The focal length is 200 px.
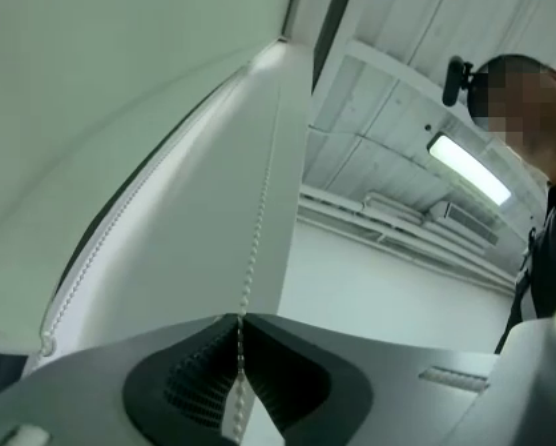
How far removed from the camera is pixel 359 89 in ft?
4.441

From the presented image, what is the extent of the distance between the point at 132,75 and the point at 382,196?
234.1cm

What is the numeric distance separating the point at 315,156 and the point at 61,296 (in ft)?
6.618

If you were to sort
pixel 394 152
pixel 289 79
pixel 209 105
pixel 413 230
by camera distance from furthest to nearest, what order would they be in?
pixel 413 230, pixel 394 152, pixel 289 79, pixel 209 105

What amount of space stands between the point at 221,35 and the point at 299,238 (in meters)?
1.930

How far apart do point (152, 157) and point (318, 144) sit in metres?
1.760

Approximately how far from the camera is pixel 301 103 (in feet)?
1.518

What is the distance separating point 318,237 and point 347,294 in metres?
0.658

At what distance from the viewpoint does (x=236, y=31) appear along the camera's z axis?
0.335m

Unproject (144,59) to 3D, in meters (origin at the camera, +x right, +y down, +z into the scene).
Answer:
(-0.129, -0.173, 0.142)

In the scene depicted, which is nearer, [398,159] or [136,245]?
[136,245]

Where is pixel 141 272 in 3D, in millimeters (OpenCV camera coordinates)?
(-147, 56, 185)

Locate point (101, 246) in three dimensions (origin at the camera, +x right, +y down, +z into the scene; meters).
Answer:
(-0.200, 0.030, 0.175)

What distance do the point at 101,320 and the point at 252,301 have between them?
6.15 inches

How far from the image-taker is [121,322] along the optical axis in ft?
0.479

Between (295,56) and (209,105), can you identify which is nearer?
(209,105)

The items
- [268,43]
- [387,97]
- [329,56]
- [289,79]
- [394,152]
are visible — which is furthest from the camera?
[394,152]

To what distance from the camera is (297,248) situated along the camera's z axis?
6.747ft

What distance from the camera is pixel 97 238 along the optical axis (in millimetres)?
175

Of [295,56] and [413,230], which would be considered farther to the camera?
[413,230]

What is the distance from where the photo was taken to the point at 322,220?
218.6 cm

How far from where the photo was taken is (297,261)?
1987mm

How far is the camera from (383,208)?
2023mm
